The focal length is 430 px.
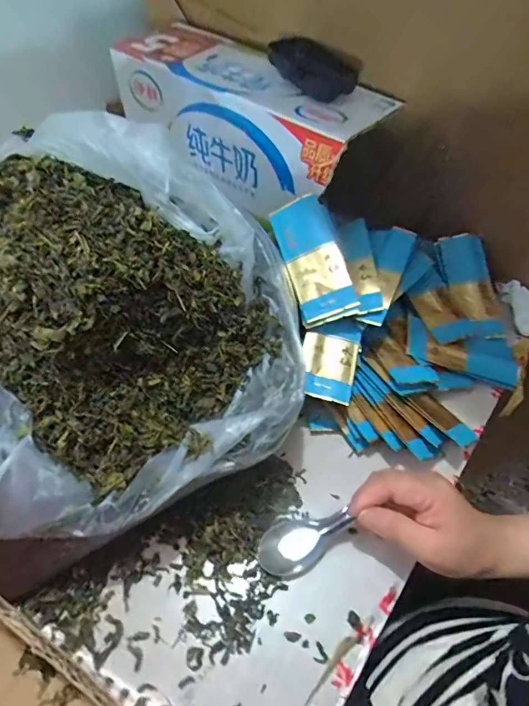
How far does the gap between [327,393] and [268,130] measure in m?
0.275

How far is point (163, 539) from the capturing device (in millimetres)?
366

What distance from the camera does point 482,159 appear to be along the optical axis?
482mm

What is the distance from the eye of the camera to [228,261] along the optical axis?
0.392 m

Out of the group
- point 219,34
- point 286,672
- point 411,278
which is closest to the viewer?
point 286,672

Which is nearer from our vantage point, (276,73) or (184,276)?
(184,276)

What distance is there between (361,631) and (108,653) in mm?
192

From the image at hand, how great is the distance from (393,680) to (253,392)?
25.7 cm

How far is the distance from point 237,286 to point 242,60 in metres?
0.298

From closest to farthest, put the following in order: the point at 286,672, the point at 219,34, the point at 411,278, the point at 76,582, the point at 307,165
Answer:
the point at 286,672 → the point at 76,582 → the point at 307,165 → the point at 411,278 → the point at 219,34

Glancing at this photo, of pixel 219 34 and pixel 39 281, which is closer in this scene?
pixel 39 281

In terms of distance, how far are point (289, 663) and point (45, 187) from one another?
40.5cm

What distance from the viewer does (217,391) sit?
1.184 feet

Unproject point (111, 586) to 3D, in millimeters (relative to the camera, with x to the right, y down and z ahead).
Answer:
(-123, 188, 346)

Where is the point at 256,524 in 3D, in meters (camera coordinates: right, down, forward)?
(-0.007, 0.148, 0.370)

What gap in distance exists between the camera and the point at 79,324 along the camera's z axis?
11.05 inches

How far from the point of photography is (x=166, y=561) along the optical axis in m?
0.358

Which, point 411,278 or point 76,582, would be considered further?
point 411,278

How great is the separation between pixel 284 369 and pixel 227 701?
0.245m

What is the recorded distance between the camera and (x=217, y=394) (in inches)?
14.17

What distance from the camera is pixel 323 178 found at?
43.5 cm

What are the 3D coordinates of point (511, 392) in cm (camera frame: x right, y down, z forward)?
(27.2, 4.4, 47.3)

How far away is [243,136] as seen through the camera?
1.560 feet
